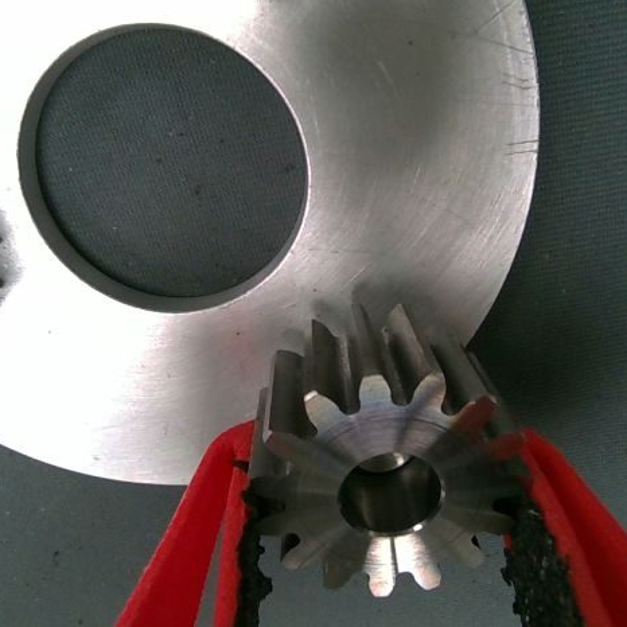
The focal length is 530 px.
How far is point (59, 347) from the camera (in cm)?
10.3
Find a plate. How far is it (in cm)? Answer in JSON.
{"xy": [425, 183], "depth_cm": 9.8}
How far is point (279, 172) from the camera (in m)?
0.10
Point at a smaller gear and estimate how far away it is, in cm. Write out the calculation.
Location: (377, 486)
Edges: (371, 589), (406, 313)
Size in the image = √((406 − 371)² + (589 − 313)²) = 278 px
True size ≈ 4.6 cm
Distance from the camera = focal length × true size / size in the image = 530 × 4.6 / 278 = 8.8 cm
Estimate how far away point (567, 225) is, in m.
0.11
